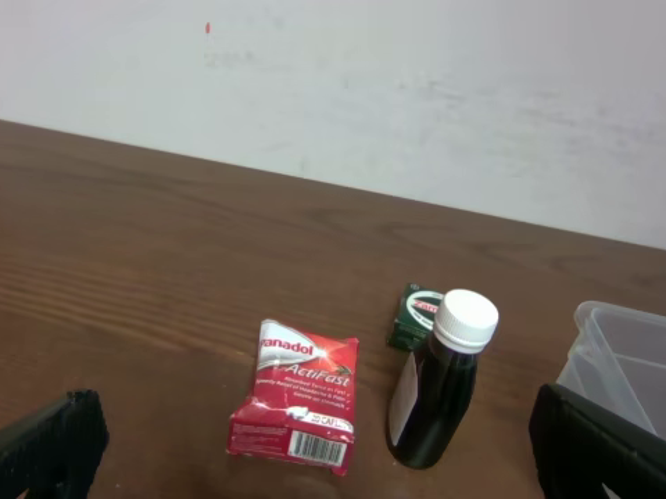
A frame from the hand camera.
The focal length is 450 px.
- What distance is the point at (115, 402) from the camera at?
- 27.4cm
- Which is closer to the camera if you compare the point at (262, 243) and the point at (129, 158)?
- the point at (262, 243)
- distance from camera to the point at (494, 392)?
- 34.7cm
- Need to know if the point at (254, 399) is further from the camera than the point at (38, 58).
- no
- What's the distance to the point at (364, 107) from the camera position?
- 56.6cm
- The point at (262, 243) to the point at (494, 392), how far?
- 25.4cm
